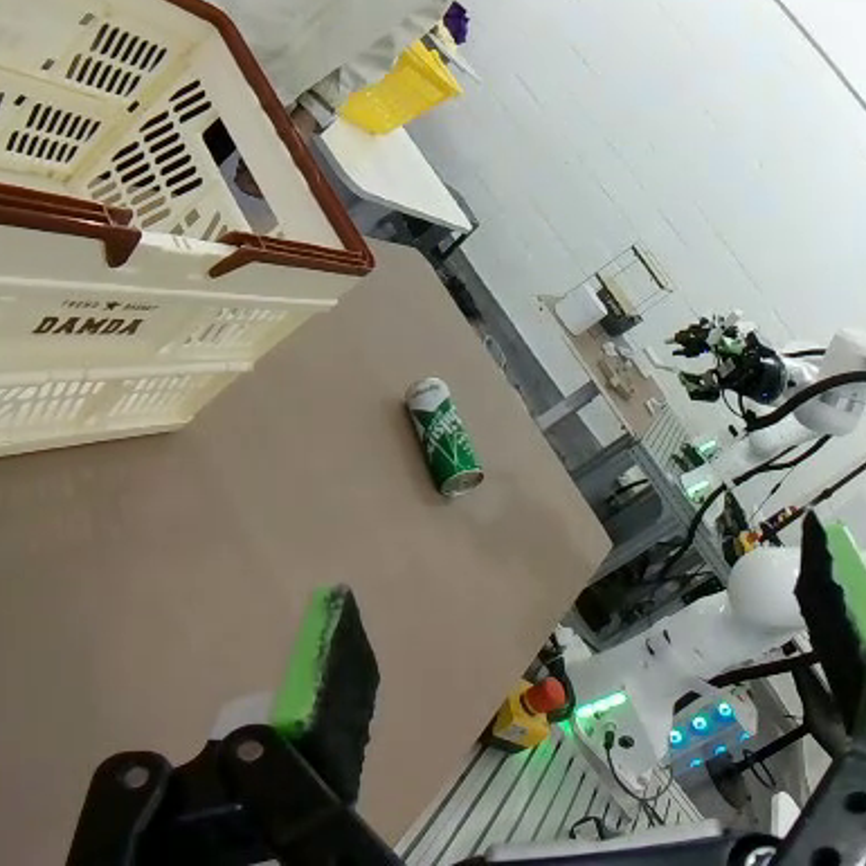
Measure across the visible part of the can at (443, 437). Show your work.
Actual size ≈ 13.7 cm
Endpoints: (423, 381), (463, 491)
Size in pixels = √((463 − 423)² + (491 − 381)²) = 117 px
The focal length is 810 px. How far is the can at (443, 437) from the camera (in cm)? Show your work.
Depth = focal length × actual size ÷ size in pixels = 810 × 13.7 ÷ 117 = 94.8 cm
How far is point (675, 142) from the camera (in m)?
4.743
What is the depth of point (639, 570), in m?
3.171
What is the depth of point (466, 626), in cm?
76.7
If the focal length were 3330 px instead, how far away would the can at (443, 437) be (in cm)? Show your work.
Depth = focal length × actual size ÷ size in pixels = 3330 × 13.7 ÷ 117 = 389.9 cm
